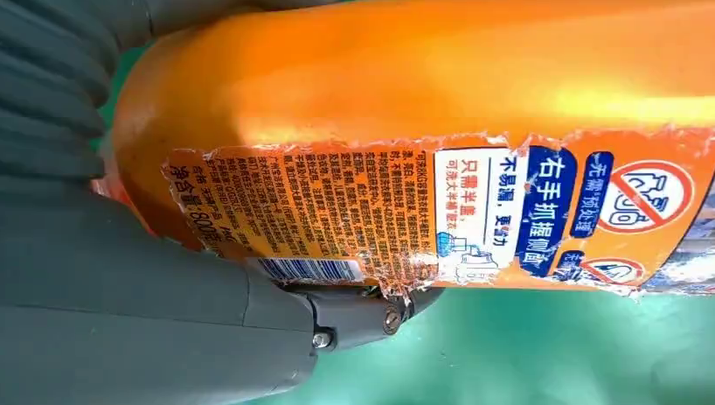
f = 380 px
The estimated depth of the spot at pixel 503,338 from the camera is 32.0 cm.
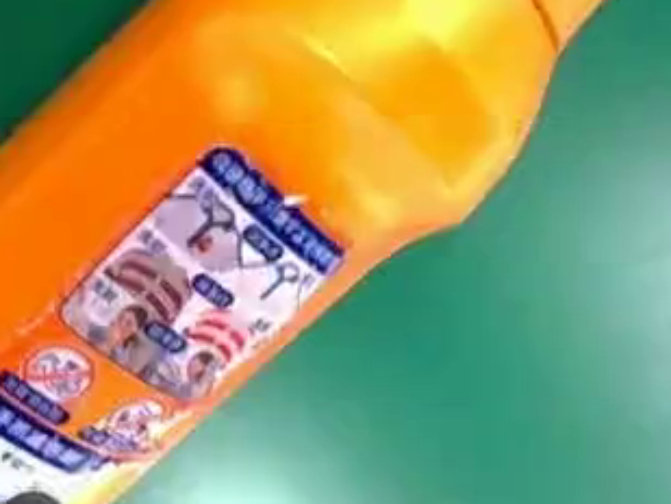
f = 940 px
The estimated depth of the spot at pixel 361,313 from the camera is 30.8 cm.
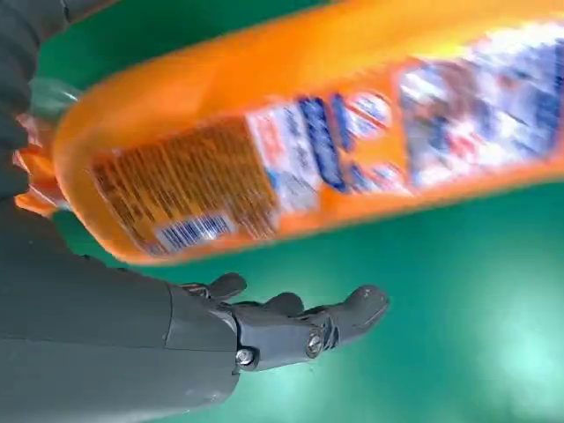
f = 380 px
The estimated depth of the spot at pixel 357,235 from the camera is 24.3 cm.
